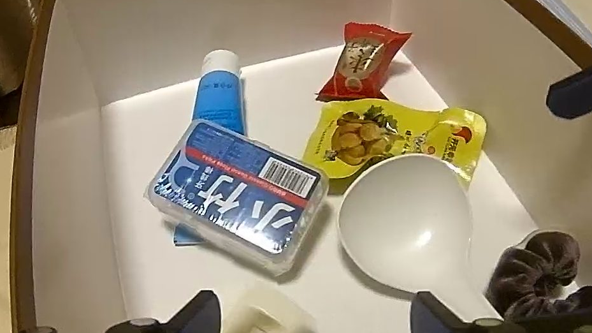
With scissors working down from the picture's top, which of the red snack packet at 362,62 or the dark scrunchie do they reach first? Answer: the red snack packet
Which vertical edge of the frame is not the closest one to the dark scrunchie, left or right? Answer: left
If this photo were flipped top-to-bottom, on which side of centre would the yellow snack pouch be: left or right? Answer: right
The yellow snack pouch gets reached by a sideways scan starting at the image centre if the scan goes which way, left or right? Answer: right
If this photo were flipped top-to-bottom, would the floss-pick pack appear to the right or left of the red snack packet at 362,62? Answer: left
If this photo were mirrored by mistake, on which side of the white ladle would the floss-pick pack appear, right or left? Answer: right
